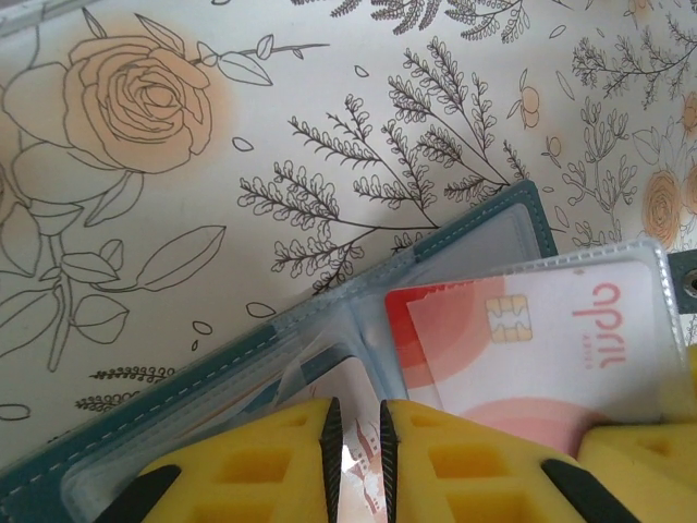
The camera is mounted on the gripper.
- Measure how far the spot at (621, 301) and the card located at (545, 339) are from each other.
- 0.017 m
- How far away from the viewer does the spot at (270, 131) sit?
- 0.096 m
- What distance is the spot at (143, 57) from the camera at?
- 0.081 m
